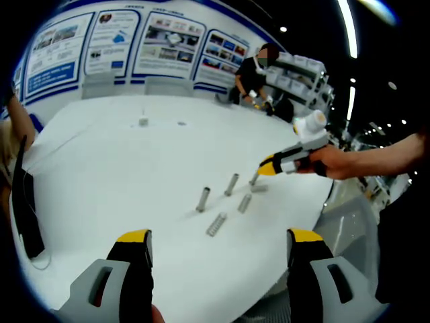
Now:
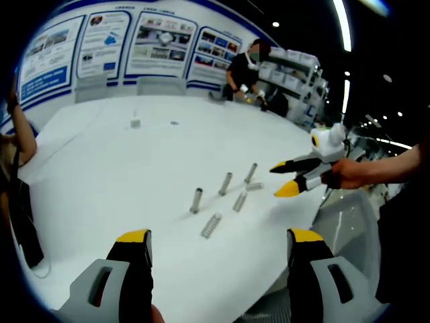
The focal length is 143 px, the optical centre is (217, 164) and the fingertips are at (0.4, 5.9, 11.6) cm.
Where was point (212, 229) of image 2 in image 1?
[217, 228]
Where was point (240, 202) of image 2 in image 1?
[244, 203]
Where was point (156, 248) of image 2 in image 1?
[160, 246]
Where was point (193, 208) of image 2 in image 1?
[199, 207]
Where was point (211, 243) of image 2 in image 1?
[216, 242]
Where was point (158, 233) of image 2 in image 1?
[162, 231]
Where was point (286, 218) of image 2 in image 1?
[289, 221]
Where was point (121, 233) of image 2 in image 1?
[122, 233]
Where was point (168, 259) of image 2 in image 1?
[171, 257]
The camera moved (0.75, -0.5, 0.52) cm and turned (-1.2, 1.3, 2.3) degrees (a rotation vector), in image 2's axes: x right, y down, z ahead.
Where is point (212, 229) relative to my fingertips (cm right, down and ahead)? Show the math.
In image 1: (217, 228)
Lens distortion: small
With the camera's turn undone = (217, 228) rotated by (1.2, -1.3, -2.3) degrees = (216, 224)
Parallax in y = 224 - 229 = -5 px, too small to triangulate
Estimated depth ≈ 23.4 cm
Right of the camera ≈ -0.9 cm
Down from the camera ≈ 11.4 cm
Offset = (right, down, depth) - fingertips = (-0.9, 11.4, 23.4) - (0.4, 5.9, 11.6) = (-1.3, 5.5, 11.8) cm
Would closing now pinch that exact spot? no
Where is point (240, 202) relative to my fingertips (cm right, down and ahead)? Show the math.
In image 1: (244, 203)
Lens distortion: small
With the camera's turn undone = (244, 203) rotated by (1.2, -1.3, -2.3) degrees = (242, 199)
Parallax in y = 199 - 202 = -3 px, too small to triangulate
Estimated depth ≈ 29.9 cm
Right of the camera = (x - centre x) · depth / focal length = (240 - 217) · 29.9 / 143 = 4.8 cm
Down from the camera = (y - centre y) · depth / focal length = (202 - 164) · 29.9 / 143 = 7.9 cm
Offset = (right, down, depth) - fingertips = (4.8, 7.9, 29.9) - (0.4, 5.9, 11.6) = (4.4, 2.0, 18.3) cm
Would closing now pinch that exact spot? no
